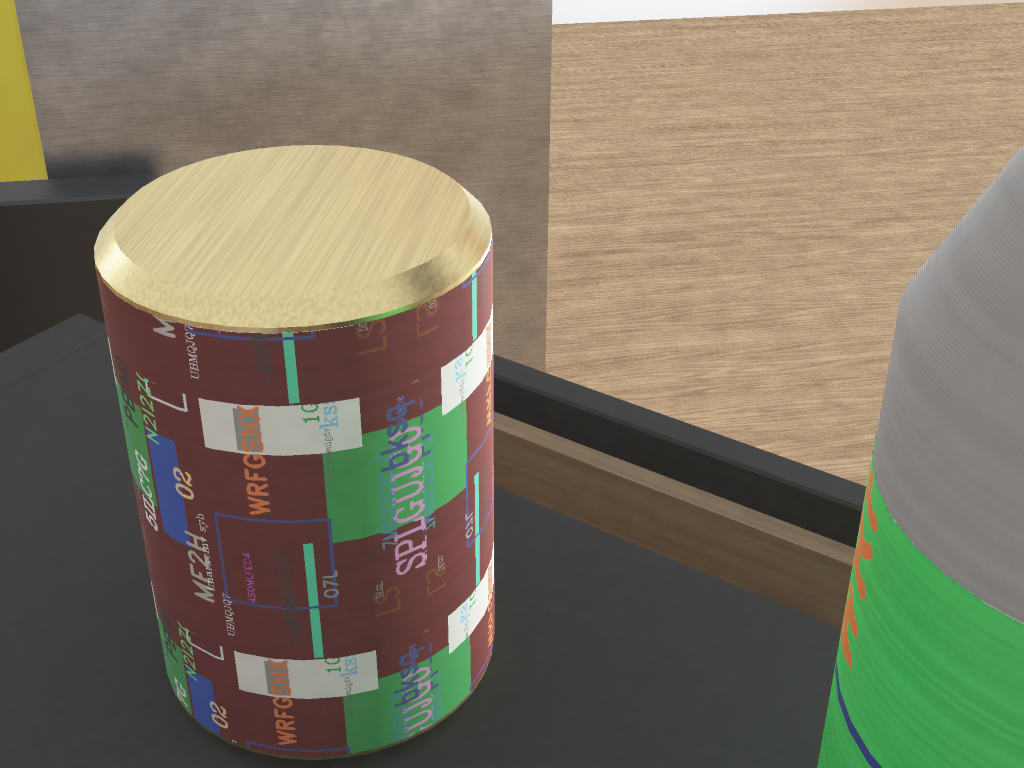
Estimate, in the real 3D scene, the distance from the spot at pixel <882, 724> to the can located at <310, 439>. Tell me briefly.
Around 11.1cm.
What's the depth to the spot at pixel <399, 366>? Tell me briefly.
23.7cm from the camera.
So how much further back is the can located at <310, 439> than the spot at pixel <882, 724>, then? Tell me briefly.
6.8cm.
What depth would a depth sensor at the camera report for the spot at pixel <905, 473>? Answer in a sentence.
That's 15.6cm.
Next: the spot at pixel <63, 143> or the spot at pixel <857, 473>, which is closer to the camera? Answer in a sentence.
The spot at pixel <63, 143> is nearer the lens.
